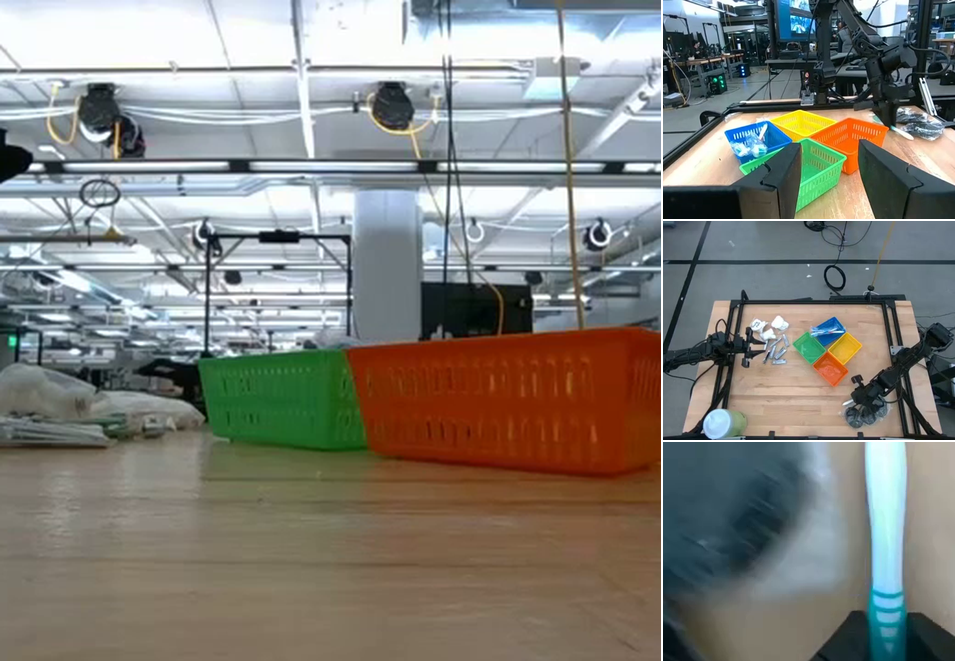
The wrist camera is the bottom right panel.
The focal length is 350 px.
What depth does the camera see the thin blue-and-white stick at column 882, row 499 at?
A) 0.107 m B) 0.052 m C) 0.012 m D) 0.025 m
A)
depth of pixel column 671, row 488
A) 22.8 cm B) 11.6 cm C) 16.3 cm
B)
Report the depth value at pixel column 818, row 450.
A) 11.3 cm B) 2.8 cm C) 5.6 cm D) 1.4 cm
A)
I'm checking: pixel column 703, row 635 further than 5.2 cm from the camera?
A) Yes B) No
A)
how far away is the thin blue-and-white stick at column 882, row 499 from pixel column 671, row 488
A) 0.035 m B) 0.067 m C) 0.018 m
B)
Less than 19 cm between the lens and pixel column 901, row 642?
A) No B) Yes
B)
